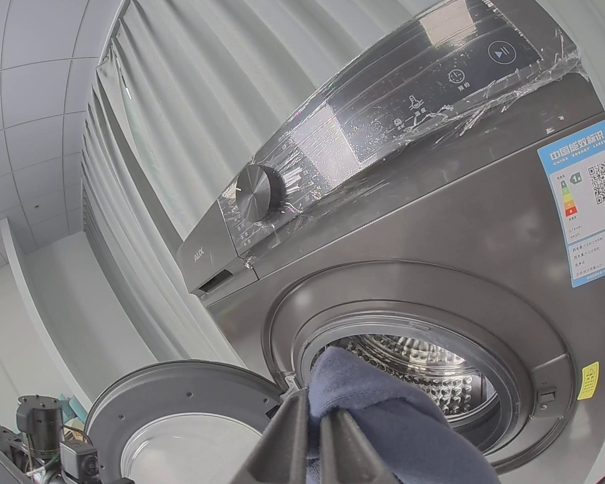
The distance between the lens and the spot at 312,199 is eight inches.
The spot at 298,290 has a depth from the camera of eleven inches.
The depth at the spot at 286,206 is nine inches.
The distance between the lens and the spot at 241,254 is twelve inches.
The spot at 202,206 is farther from the camera than the spot at 237,208 by thirty-six inches.
The spot at 163,199 lies at roughly fifty-two inches from the camera.
Measured in 3D, the distance from the spot at 163,199 to the spot at 312,199 is fifty-six inches.
